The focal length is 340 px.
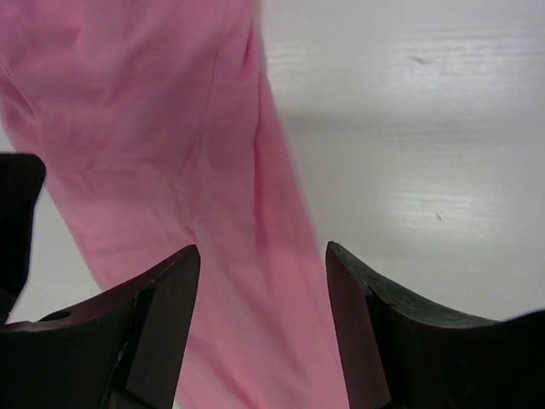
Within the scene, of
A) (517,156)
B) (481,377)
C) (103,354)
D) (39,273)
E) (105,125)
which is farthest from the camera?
(39,273)

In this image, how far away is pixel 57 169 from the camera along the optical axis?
261 mm

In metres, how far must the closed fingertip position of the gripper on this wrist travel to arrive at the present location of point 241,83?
0.112

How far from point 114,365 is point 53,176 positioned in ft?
0.811

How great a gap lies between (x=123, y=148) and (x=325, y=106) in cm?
14.5

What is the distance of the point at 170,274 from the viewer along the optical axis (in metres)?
0.106

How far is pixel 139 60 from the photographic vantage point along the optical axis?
0.706ft

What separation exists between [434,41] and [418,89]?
0.027 meters

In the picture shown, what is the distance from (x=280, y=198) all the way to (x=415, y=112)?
0.104 meters

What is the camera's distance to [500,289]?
0.246m

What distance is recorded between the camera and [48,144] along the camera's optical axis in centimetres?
25.4

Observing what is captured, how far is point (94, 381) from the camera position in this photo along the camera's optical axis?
2.49 inches

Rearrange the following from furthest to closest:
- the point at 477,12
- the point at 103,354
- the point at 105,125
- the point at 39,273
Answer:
the point at 39,273 → the point at 105,125 → the point at 477,12 → the point at 103,354

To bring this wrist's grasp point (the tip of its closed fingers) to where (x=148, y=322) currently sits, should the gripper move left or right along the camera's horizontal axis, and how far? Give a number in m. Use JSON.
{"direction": "left", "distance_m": 0.028}

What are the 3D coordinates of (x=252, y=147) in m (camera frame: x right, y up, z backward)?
(-0.014, 0.039, -0.224)

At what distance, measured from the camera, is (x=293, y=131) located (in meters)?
0.227

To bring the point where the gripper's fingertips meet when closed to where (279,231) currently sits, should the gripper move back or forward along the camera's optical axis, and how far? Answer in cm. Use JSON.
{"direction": "forward", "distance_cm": 9.6}

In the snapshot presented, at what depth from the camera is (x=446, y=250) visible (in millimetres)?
243

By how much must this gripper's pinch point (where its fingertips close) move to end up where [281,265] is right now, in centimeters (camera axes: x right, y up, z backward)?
(1.1, -2.5, -10.6)

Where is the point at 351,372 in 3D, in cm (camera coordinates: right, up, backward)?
(2.3, -4.9, -10.0)

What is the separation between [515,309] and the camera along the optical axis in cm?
25.0

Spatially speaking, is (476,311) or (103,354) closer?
(103,354)

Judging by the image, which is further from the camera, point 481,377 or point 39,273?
point 39,273

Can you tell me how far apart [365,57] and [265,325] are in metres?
0.210

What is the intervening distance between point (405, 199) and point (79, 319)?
21.3 cm

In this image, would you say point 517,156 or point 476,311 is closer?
point 517,156

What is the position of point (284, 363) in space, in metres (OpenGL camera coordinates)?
(0.009, -0.134, -0.288)
